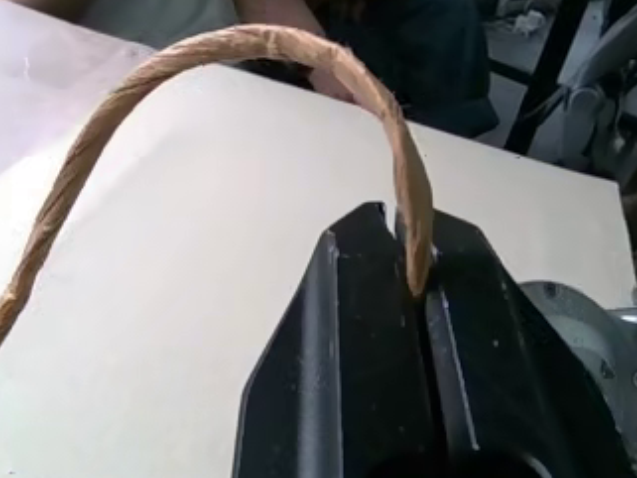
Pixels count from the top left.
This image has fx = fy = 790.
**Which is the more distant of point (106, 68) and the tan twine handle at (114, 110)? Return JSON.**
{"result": "point (106, 68)"}

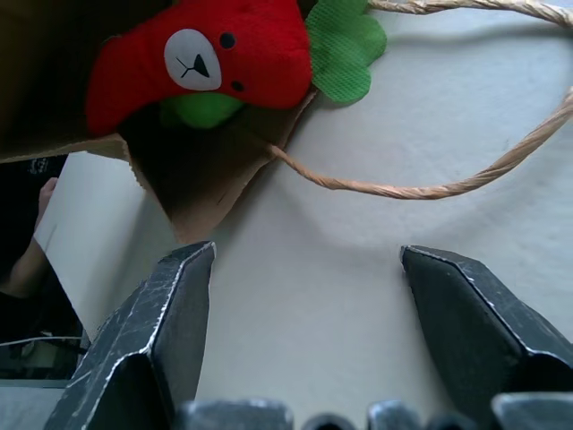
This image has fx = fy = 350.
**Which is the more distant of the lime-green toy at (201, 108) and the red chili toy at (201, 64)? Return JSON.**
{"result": "lime-green toy"}

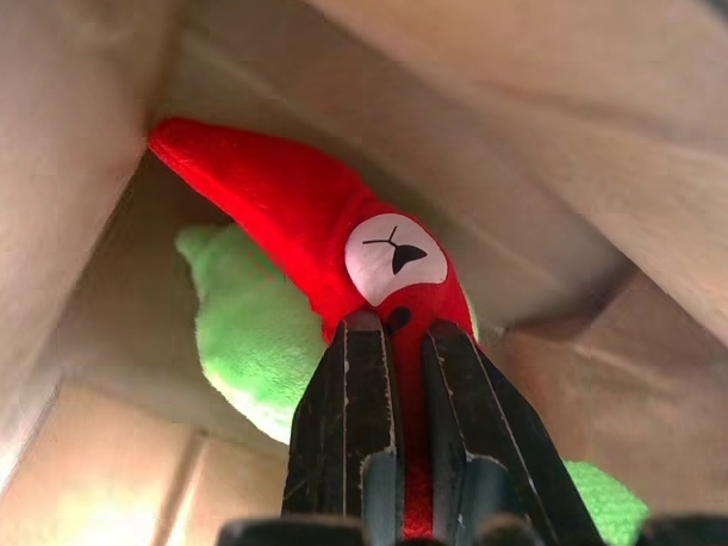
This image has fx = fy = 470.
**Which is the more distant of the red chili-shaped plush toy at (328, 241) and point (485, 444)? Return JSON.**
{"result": "red chili-shaped plush toy at (328, 241)"}

